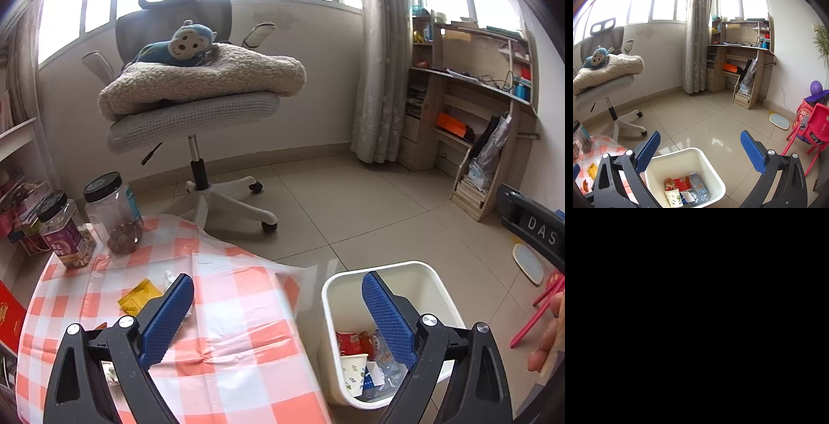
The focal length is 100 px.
Which object, the plastic bottle at 698,183 or the wooden desk at 741,63, has more distance to the camera?

the wooden desk

Need the closer of the red wrapper at 677,183 and point 691,21 to the camera.

the red wrapper at 677,183

What is the true 3D distance from the wooden desk at 741,63 to the red wrapper at 677,183? No need to be exact.

1514 mm

Point 683,130 — depth? No need to be exact.

790 mm

Taking depth into account, what's the distance between point 679,86 and the plastic bottle at 698,183? No need to be exact.

1329 mm

distance point 683,130 and point 741,184
No need to be exact.

603 mm

